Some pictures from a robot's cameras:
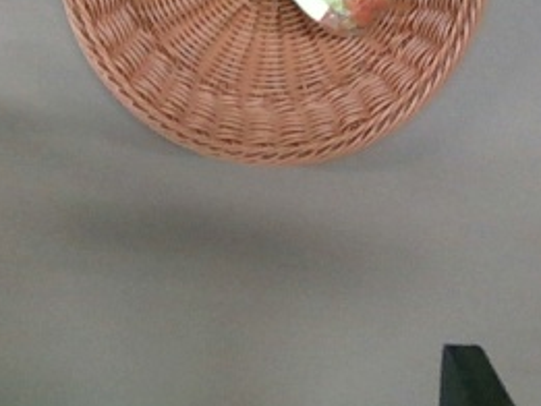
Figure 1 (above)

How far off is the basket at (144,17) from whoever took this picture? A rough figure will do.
580mm

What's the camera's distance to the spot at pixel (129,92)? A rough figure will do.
560mm

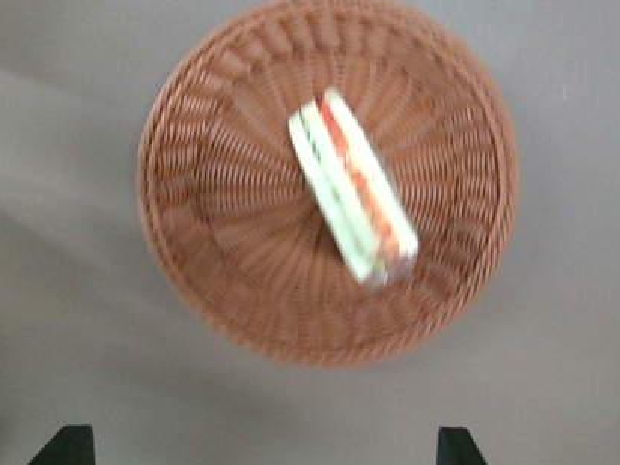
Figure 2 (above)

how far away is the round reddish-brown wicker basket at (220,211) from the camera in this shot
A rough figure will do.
496mm

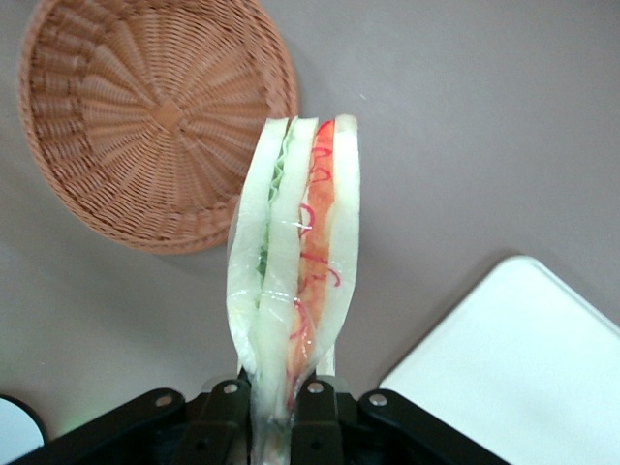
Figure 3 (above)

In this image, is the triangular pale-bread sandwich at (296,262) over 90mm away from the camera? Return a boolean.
True

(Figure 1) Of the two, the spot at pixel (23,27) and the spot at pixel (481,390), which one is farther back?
The spot at pixel (23,27)

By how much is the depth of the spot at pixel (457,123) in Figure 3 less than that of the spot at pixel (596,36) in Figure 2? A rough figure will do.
67mm

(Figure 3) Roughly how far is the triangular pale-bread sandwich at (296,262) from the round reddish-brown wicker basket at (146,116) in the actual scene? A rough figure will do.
358mm

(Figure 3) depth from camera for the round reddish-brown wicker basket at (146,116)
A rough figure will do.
416mm

